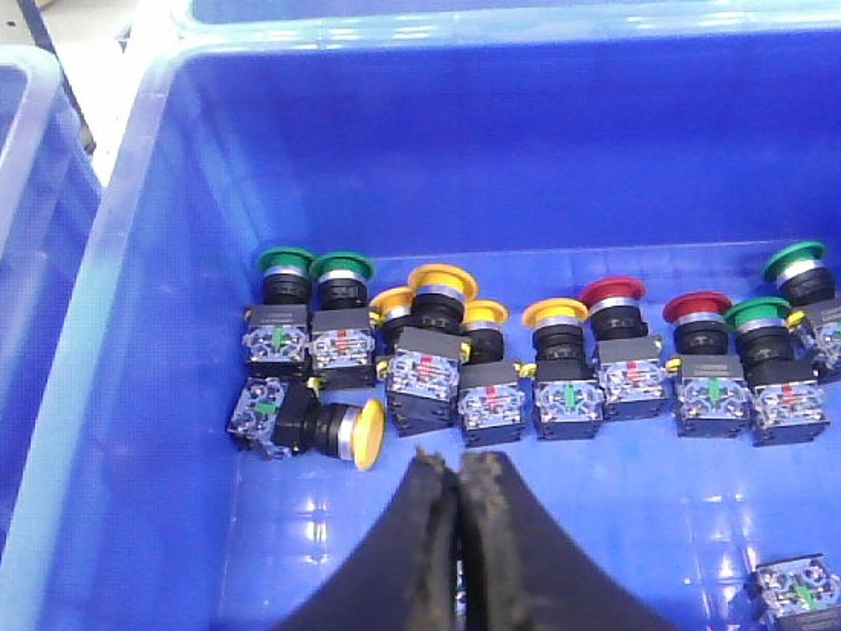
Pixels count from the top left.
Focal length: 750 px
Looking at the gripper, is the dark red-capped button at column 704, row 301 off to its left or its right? Right
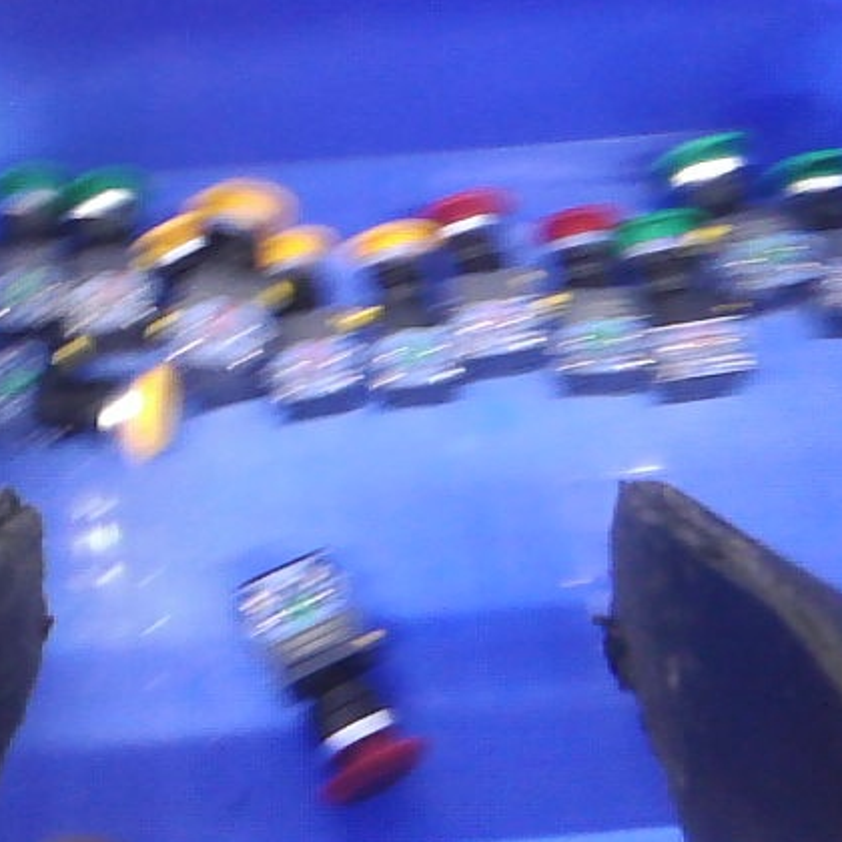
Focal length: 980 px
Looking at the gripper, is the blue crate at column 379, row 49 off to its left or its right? Right
